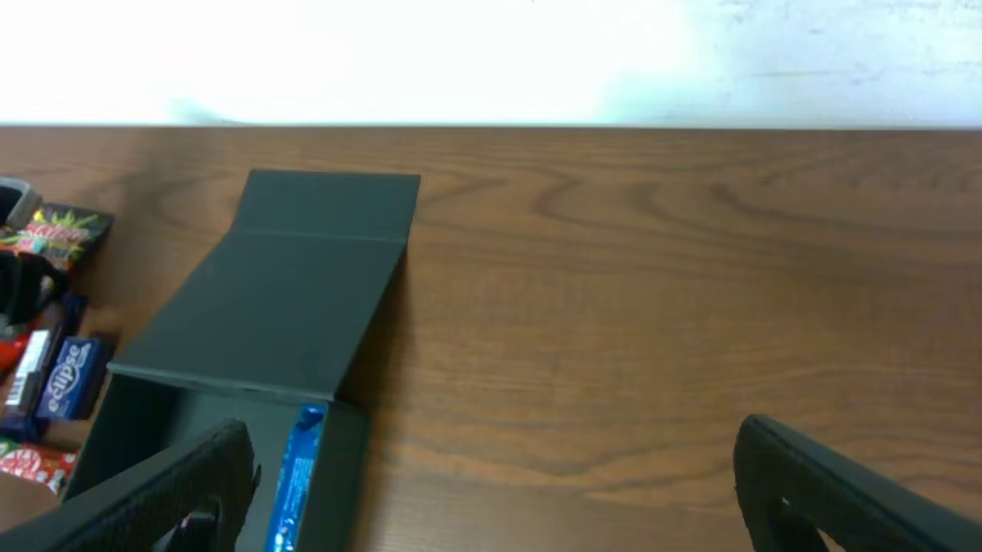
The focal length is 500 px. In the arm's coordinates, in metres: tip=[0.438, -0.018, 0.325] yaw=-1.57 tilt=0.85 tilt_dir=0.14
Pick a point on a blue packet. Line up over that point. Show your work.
Blue packet: pixel (304, 434)
Going straight down, the gripper lands at: (549, 483)
Error right in the picture: about -0.195 m
Error up in the picture: about 0.033 m
Picture right, in the arm's axes = (cos(yaw), sin(yaw)) = (cos(-1.57), sin(-1.57)) = (0.001, -1.000)
Picture up, in the arm's axes = (-sin(yaw), cos(yaw)) = (1.000, 0.001)
Move = error right * picture right + error up * picture up = -0.195 * (0.001, -1.000) + 0.033 * (1.000, 0.001) = (0.033, 0.195) m
New position = tip + move = (0.438, -0.018) + (0.033, 0.195) = (0.471, 0.177) m
Length of the move = sqrt(0.033^2 + 0.195^2) = 0.198 m
Lined up before moving (within 0.02 m)? 0.198 >= 0.02, so no
